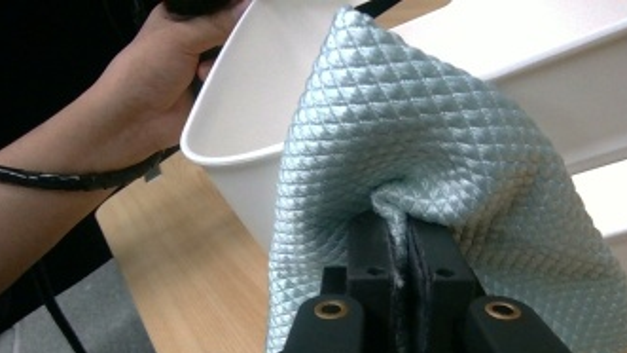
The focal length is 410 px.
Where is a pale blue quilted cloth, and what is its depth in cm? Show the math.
Pixel: (425, 143)
Opposite edges: (282, 181), (573, 186)
Span in the image = √((573 − 282)² + (186 − 181)²) = 291 px
Physical span ≈ 6.7 cm
Depth = focal length × physical span ÷ span in the image = 410 × 6.7 ÷ 291 = 9.4 cm
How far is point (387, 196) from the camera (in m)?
0.098
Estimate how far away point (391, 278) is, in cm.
7.7
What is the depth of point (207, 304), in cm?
29.9
